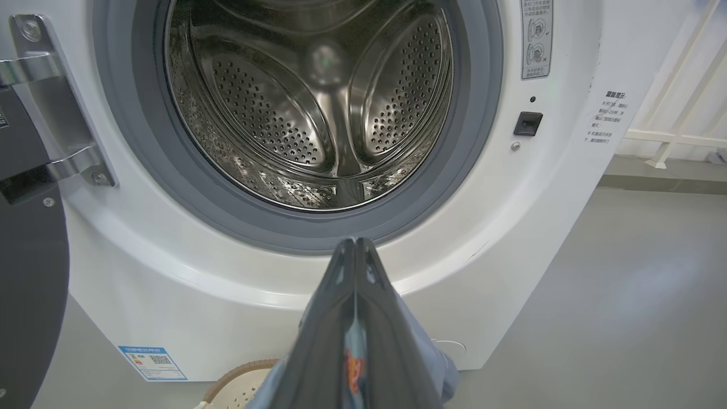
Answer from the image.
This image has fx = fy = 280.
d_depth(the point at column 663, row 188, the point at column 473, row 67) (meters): 0.979
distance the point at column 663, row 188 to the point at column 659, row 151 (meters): 0.216
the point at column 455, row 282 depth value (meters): 0.359
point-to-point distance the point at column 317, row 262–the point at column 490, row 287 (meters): 0.233
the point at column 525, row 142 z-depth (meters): 0.277
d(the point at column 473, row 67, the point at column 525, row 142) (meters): 0.099
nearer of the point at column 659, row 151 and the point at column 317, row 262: point at column 317, row 262
